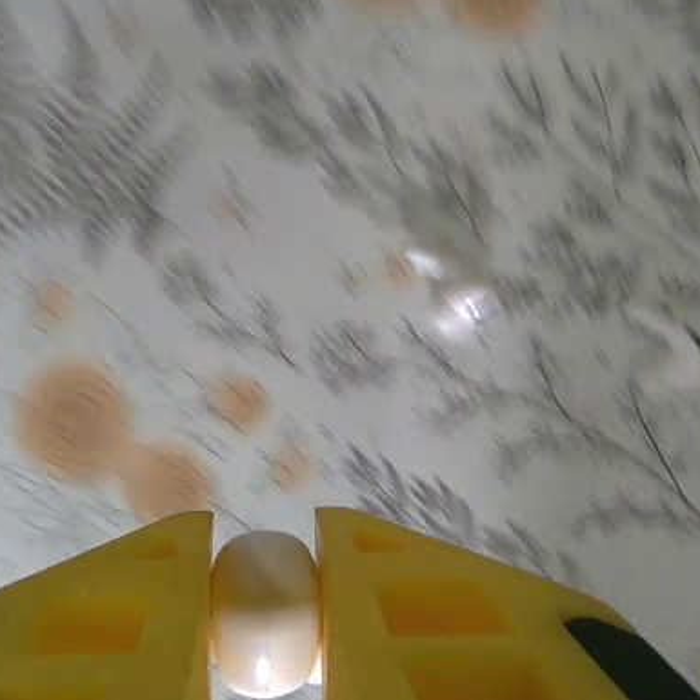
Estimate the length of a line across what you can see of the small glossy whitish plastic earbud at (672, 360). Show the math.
Actual size ≈ 2.4 cm
Edge pixels: (668, 317), (676, 392)
Size in pixels = sqrt((676 - 668)^2 + (392 - 317)^2) = 75 px
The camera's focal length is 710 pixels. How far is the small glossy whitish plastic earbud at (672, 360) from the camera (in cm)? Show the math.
Depth = focal length * actual size / size in pixels = 710 * 2.4 / 75 = 22.7 cm
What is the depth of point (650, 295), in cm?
22.5
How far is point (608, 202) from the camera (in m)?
0.229
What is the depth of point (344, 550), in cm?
7.8
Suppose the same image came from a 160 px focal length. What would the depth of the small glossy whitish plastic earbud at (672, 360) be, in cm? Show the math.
Depth = focal length * actual size / size in pixels = 160 * 2.4 / 75 = 5.1 cm
